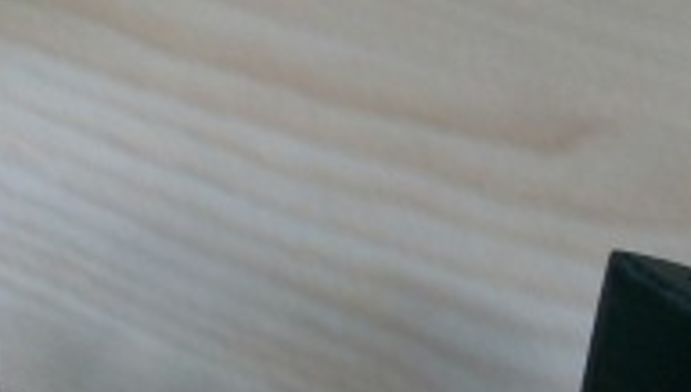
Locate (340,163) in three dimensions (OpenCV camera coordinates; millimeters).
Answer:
(-2, -6, 165)

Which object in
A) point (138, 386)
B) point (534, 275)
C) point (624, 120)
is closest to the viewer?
point (138, 386)

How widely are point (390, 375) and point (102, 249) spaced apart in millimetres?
59

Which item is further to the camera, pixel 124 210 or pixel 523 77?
pixel 523 77

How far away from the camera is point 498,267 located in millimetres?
157

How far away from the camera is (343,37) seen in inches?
7.32

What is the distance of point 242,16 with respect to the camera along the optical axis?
18.5 centimetres

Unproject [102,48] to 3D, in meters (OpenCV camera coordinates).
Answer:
(-0.055, -0.034, 0.174)

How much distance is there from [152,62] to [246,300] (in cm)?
6.2

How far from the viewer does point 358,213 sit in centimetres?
15.9

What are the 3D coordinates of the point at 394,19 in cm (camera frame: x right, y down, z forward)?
(1.0, -4.1, 19.1)

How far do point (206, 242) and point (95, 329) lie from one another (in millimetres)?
27

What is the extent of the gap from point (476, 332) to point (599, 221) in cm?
3.8

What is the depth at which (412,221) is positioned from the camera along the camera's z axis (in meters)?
0.160

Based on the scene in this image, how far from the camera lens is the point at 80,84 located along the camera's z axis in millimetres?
167

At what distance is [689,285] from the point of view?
0.300 feet

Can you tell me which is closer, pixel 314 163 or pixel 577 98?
pixel 314 163

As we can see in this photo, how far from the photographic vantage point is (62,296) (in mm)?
138

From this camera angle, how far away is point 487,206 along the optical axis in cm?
16.5

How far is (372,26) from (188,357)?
9.2 centimetres

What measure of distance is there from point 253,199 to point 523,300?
5.5 centimetres

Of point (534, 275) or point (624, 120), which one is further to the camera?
point (624, 120)

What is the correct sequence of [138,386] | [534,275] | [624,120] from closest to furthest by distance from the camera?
[138,386], [534,275], [624,120]
